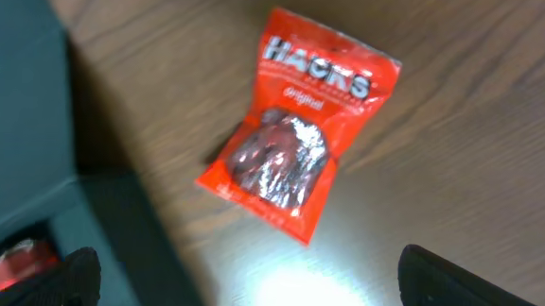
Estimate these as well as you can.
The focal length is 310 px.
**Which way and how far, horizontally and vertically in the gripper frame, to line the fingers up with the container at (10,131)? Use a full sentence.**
Aligning the claw with the container at (10,131) in gripper coordinates takes 22cm to the left and 2cm down.

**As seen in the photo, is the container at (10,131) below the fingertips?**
No.

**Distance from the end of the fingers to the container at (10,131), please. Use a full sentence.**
The gap between the jaw tips and the container at (10,131) is about 29cm.

